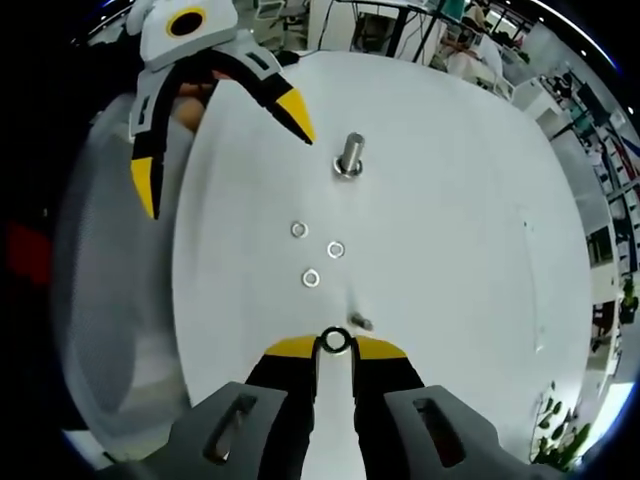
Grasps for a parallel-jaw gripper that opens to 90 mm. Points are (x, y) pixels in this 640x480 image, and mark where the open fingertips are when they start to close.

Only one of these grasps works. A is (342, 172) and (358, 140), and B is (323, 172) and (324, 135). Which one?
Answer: A

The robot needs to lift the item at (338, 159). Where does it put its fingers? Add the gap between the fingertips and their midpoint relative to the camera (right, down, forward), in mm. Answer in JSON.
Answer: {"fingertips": [[334, 151], [368, 160]], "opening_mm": 40, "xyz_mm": [28, -102, 228]}

